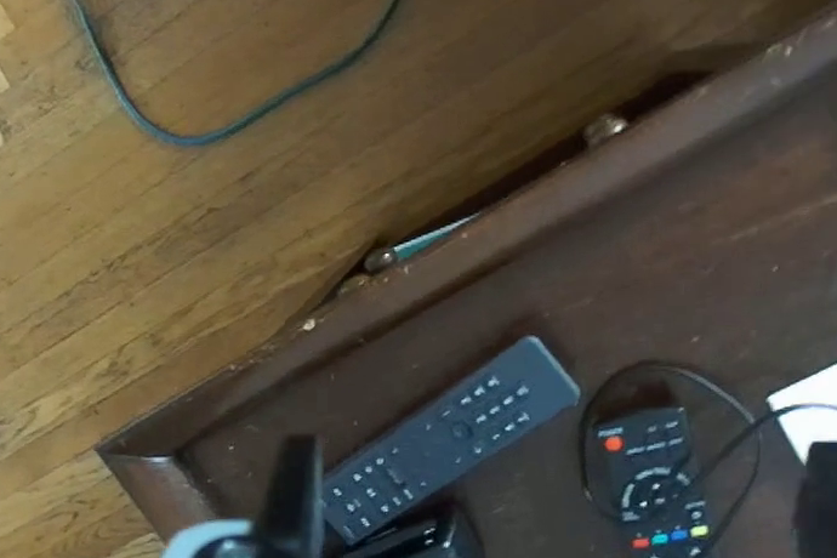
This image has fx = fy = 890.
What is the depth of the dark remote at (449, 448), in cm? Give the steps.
True size ≈ 4.6 cm
Edges: (422, 408), (466, 473)
Size in pixels = sqrt((466 - 422)^2 + (473 - 408)^2) = 78 px
Depth = focal length * true size / size in pixels = 890 * 4.6 / 78 = 52.5 cm
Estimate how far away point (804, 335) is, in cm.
47.2
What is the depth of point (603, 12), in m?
1.056
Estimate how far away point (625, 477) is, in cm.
48.7
